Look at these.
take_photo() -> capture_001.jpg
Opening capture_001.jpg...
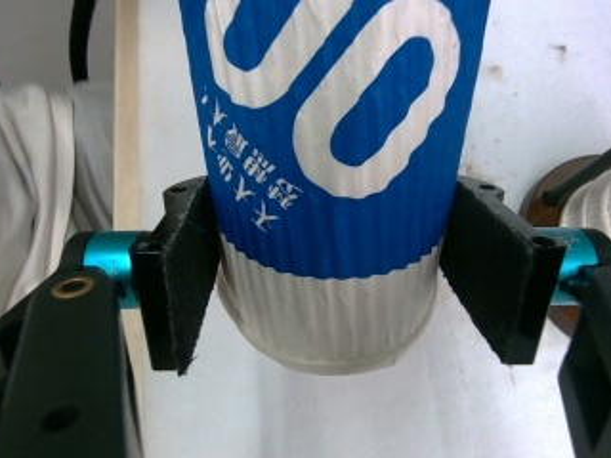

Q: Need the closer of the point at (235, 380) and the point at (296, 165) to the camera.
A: The point at (296, 165).
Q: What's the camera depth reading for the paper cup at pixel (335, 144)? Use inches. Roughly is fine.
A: 3 inches.
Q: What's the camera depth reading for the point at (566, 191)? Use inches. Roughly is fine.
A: 8 inches.
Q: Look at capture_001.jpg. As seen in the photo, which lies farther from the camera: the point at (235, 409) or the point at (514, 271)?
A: The point at (235, 409).
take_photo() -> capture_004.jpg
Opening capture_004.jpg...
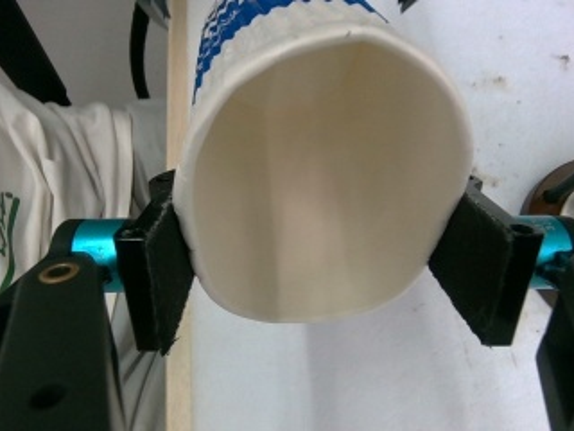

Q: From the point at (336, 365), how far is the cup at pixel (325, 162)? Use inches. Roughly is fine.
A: 5 inches.
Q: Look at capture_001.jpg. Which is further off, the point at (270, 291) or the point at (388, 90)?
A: The point at (270, 291).
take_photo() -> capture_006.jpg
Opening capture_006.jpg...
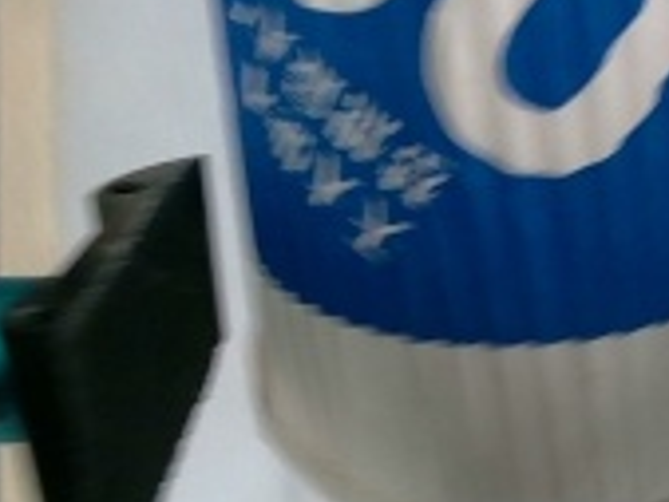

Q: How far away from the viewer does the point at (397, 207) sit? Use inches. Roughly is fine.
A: 4 inches.
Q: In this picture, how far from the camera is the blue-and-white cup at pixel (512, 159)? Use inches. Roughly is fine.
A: 4 inches.
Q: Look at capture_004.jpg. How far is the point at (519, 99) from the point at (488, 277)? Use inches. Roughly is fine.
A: 9 inches.
